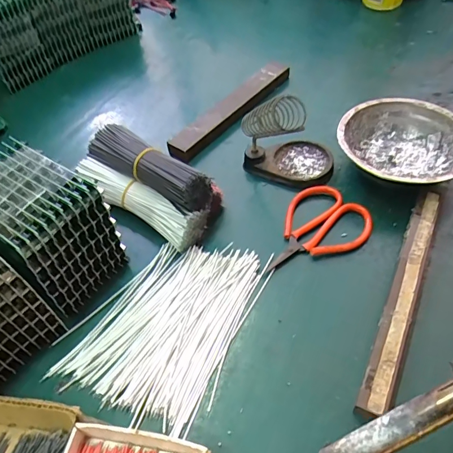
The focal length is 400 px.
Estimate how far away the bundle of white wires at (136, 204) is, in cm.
39.0
